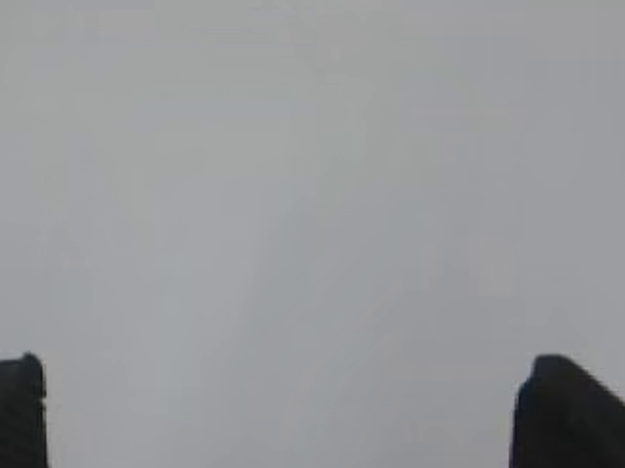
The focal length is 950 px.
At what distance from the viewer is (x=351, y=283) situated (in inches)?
15.31

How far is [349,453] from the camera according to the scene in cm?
34.7

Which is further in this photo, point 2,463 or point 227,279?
point 227,279

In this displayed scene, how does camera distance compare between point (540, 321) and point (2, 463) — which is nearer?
point (2, 463)

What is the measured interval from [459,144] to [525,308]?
88 millimetres

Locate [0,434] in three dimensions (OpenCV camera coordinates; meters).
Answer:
(-0.033, 0.021, 0.100)

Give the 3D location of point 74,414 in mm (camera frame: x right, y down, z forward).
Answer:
(-88, 66, 351)

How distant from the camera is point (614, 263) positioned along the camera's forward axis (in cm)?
40.1

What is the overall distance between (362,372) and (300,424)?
3.2 centimetres

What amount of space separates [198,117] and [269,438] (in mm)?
162

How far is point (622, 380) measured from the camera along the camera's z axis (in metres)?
0.369

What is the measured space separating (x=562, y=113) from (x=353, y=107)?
9.8 centimetres

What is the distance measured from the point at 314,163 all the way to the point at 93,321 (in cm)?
12.1

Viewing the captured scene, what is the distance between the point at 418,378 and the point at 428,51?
7.10 inches

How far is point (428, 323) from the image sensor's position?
37.9cm

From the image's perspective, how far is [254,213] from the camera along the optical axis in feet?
1.336

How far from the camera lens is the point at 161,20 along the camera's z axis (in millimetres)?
477

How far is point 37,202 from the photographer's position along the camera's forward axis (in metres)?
0.408

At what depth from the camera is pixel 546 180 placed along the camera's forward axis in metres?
0.425

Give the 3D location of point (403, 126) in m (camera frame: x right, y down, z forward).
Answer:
(0.042, -0.050, 0.440)
